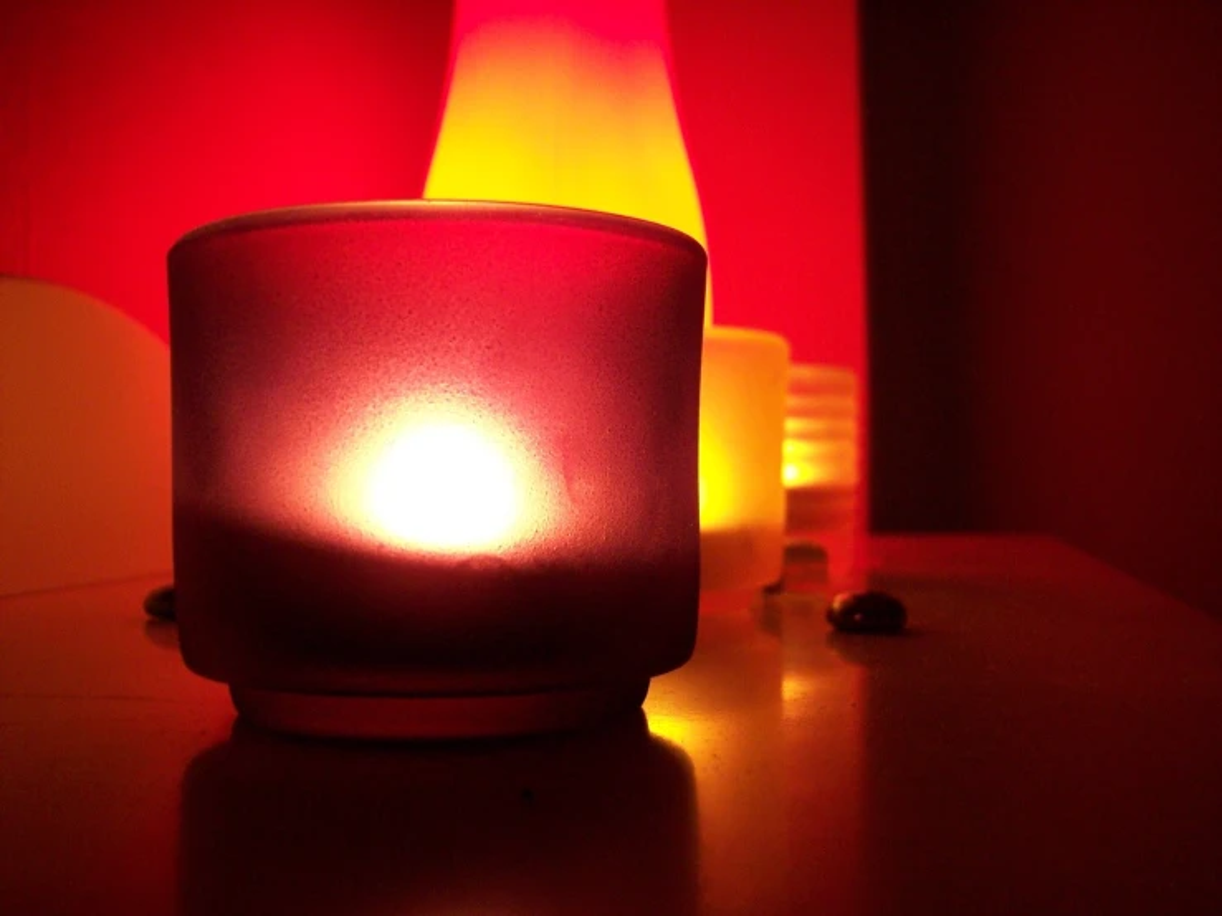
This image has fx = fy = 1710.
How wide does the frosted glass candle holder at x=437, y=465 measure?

9.7 centimeters.

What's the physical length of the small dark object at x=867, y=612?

1.9 centimeters.

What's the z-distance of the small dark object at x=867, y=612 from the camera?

40.7 centimeters.

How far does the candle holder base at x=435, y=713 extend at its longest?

6.6 centimeters.

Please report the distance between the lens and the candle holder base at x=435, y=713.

27.6 centimeters.

